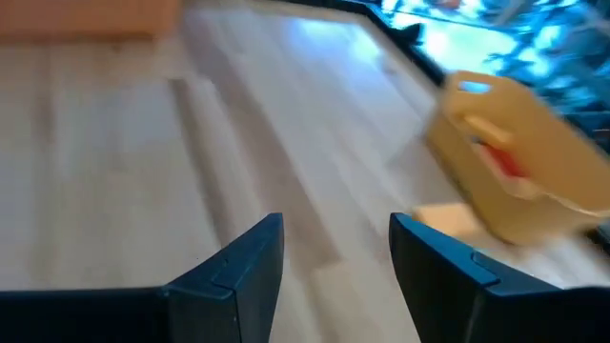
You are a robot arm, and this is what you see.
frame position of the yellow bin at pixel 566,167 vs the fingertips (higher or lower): higher
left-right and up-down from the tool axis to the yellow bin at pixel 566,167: right 28.5 centimeters / down 6.3 centimeters
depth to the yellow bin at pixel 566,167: 35.6 centimeters
